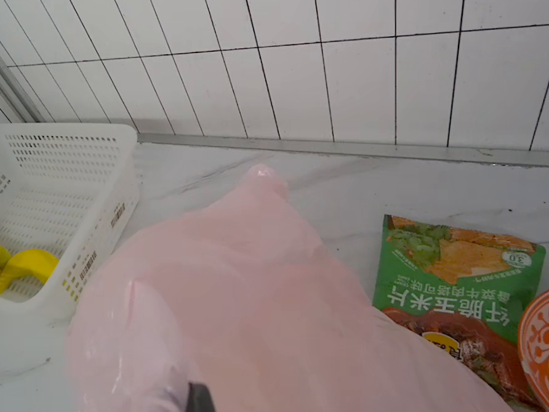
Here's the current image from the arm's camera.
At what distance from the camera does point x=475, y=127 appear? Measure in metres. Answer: 0.532
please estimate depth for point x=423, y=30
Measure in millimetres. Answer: 459
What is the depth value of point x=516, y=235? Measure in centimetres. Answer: 46.2
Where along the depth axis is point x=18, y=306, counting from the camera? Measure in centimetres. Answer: 40.0
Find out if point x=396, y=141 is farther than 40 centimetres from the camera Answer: Yes.
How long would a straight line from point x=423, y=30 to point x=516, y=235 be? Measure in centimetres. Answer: 20.9
